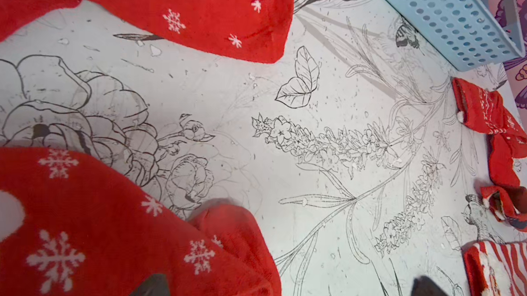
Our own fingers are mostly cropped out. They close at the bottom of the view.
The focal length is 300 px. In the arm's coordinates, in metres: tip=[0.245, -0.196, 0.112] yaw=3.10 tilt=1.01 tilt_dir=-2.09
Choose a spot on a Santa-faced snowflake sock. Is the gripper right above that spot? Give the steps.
Santa-faced snowflake sock: pixel (30, 238)
Going straight down, the gripper lands at: (204, 277)
Offset right in the image: about -0.073 m
Offset up in the image: about 0.017 m
Image right, in the arm's axes = (cos(yaw), sin(yaw)) = (cos(3.10), sin(3.10)) = (-0.999, 0.042)
Image up, in the arm's axes = (-sin(yaw), cos(yaw)) = (-0.042, -0.999)
Move = offset right * image right + offset up * image up = -0.073 * (-0.999, 0.042) + 0.017 * (-0.042, -0.999) = (0.072, -0.020) m
Goal = tip + move = (0.245, -0.196) + (0.072, -0.020) = (0.317, -0.216) m
Distance to move = sqrt(0.072^2 + (-0.020)^2) = 0.075 m
Lined up (within 0.02 m)? 0.075 >= 0.02, so no
